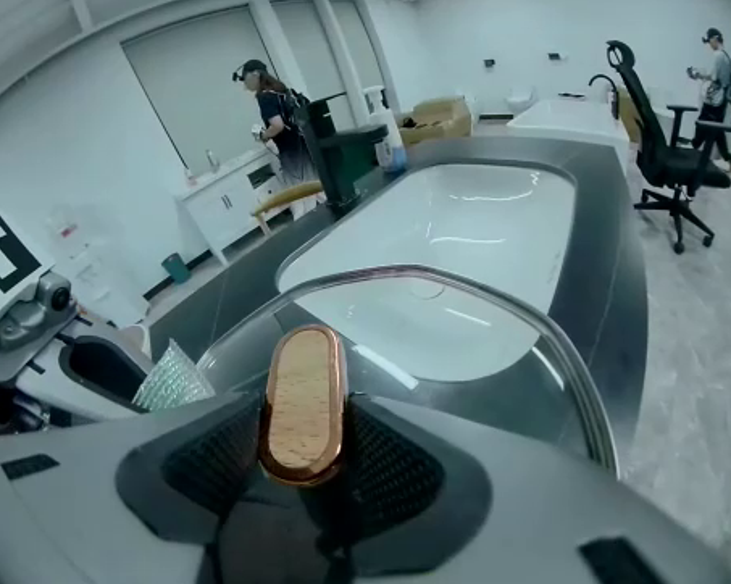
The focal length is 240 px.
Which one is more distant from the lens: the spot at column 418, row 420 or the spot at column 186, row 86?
The spot at column 186, row 86.

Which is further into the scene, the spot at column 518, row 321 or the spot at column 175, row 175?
The spot at column 175, row 175.

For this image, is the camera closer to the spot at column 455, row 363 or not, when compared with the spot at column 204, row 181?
Yes.

